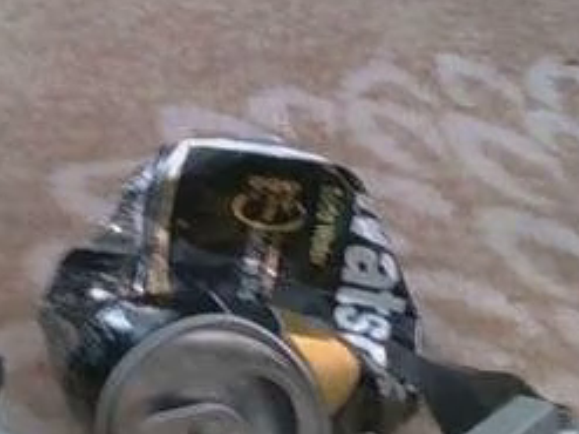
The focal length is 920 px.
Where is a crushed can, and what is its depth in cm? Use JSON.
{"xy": [207, 369], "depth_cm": 19.7}
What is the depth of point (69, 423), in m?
0.23
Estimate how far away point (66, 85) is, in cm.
38.5
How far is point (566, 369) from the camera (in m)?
0.26
